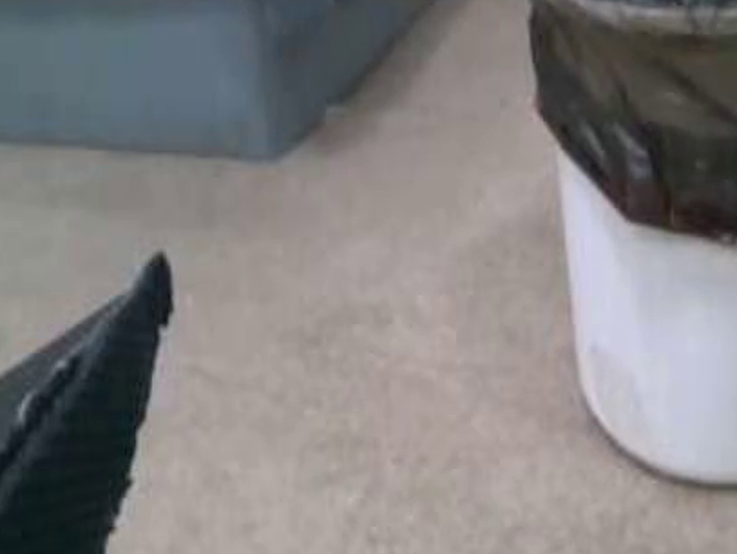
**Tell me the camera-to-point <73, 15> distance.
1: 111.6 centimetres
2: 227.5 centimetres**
1

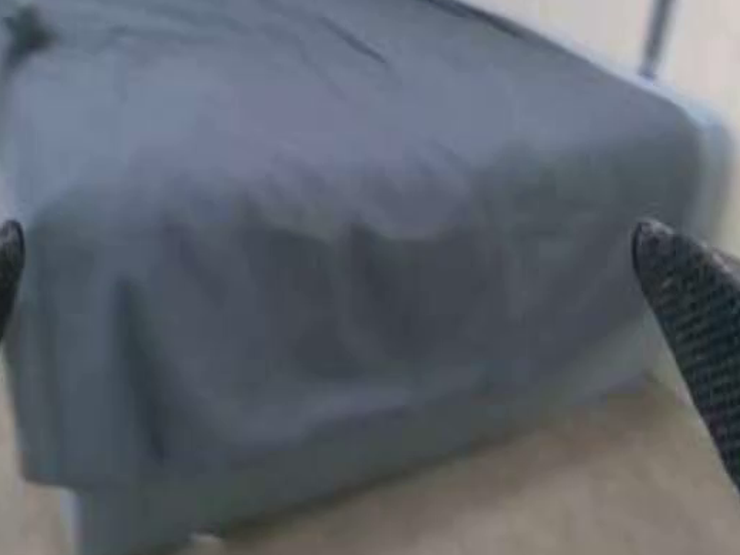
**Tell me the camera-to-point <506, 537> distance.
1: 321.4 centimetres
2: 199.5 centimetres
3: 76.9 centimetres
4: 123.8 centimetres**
3

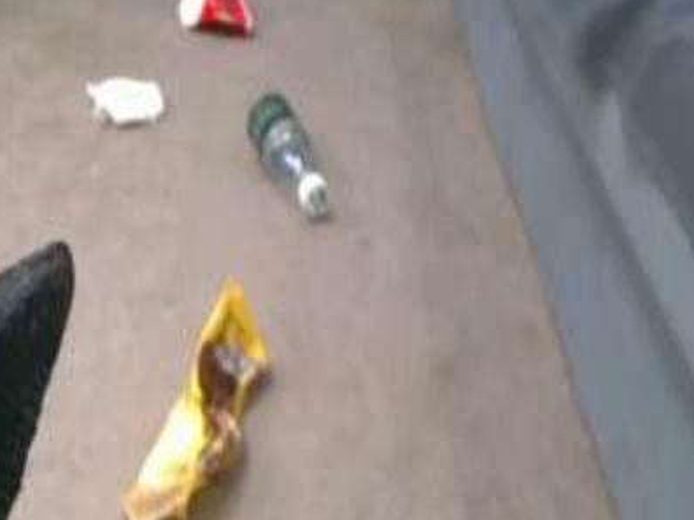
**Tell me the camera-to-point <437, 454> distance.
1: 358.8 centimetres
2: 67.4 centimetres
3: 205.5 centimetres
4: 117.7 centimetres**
2

